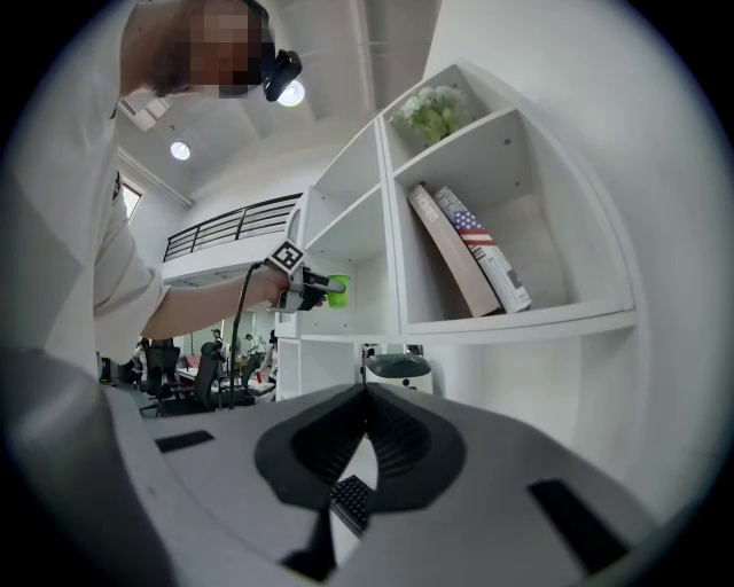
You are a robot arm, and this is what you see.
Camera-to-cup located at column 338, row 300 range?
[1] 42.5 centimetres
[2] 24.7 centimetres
[1]
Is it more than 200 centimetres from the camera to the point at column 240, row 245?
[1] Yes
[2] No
[1]
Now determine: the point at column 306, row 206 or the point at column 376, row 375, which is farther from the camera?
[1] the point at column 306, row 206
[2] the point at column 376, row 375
[2]
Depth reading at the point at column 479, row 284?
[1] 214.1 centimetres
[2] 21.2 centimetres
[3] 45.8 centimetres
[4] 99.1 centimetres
[2]
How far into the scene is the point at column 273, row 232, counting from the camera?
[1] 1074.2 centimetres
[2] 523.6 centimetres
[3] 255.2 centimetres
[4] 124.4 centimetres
[3]
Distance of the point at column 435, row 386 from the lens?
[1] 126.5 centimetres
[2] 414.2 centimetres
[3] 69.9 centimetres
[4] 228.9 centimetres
[1]
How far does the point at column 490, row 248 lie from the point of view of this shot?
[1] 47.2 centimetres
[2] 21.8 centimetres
[2]
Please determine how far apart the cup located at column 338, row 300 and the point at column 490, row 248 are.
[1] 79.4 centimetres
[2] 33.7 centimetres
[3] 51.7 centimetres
[2]
